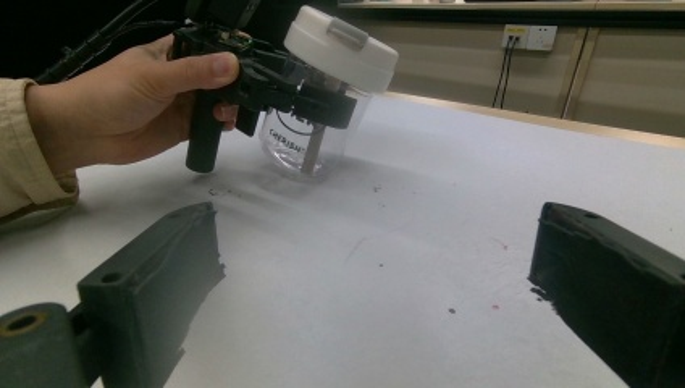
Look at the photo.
camera range to the white lid seen at [328, 44] (centimetres) = 22.2
true length of the white lid seen at [328, 44] (centimetres) = 7.6
the white lid seen at [328, 44] width (real) (centimetres) = 3.2
